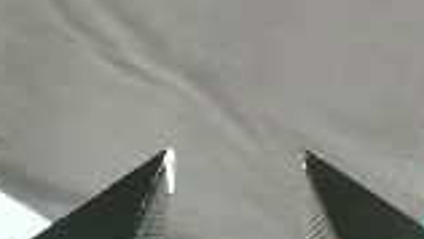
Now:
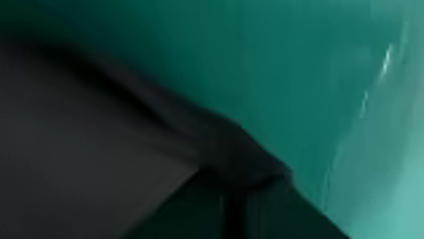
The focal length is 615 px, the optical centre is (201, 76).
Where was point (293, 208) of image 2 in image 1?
on the gripper
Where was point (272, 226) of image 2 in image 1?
on the gripper
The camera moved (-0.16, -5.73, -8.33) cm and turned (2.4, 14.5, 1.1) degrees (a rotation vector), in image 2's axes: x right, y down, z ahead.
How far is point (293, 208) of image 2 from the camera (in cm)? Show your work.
Same point in image 1: it moves with the camera, so can't triangulate
Estimated depth: about 12.7 cm
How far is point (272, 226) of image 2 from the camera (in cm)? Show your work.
Same point in image 1: it moves with the camera, so can't triangulate
Estimated depth: about 11.9 cm
